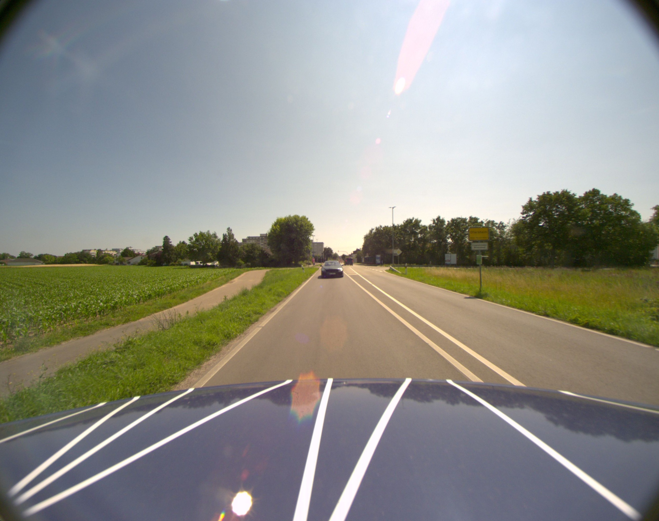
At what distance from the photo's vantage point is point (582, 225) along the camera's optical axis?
1515 inches

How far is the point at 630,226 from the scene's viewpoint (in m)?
35.3

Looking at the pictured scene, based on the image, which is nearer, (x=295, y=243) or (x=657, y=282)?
(x=657, y=282)

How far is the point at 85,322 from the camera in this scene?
32.1ft

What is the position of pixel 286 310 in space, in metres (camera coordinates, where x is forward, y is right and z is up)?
(7.87, -1.49, -1.61)

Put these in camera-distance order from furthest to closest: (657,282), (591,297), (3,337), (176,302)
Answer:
(657,282), (591,297), (176,302), (3,337)

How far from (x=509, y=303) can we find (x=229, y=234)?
3150 inches

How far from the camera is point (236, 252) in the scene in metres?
75.5

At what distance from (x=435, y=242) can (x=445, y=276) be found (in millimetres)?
40397

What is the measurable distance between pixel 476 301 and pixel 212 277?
24301 mm

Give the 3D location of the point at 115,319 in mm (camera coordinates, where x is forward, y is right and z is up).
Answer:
(9035, -8401, -2185)

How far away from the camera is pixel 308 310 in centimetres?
772

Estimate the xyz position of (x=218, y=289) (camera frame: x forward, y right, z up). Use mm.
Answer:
(18068, -8768, -2069)

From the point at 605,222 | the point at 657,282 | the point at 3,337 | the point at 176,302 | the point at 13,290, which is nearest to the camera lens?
the point at 3,337

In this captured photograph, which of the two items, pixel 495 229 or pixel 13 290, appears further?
pixel 495 229

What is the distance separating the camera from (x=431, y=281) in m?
16.8

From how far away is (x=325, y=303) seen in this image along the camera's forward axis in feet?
29.6

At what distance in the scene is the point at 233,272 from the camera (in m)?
35.9

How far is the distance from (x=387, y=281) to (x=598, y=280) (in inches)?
765

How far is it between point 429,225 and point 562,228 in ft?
78.3

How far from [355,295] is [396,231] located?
51.0m

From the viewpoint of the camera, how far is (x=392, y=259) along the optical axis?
2316 inches

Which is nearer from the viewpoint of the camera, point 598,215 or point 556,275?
point 556,275
